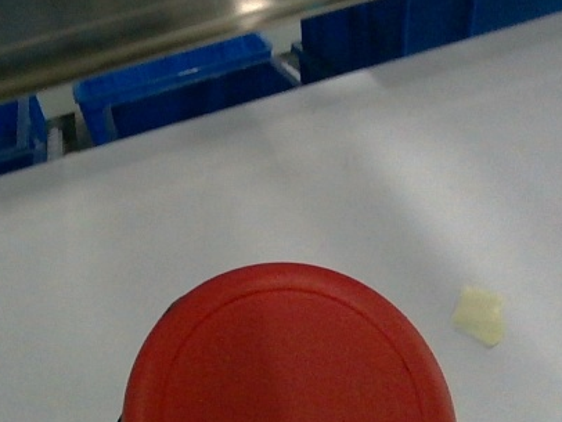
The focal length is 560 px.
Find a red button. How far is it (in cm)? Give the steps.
Location: (292, 419)
Edges: (125, 406), (451, 406)
Size in the image = 451 − 125 = 326 px
Physical size ≈ 3.8 cm
Distance from the camera = focal length × physical size ÷ size in the image = 560 × 3.8 ÷ 326 = 6.5 cm
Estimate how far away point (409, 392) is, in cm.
6.6
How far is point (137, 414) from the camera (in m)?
0.065
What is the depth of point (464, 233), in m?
0.329
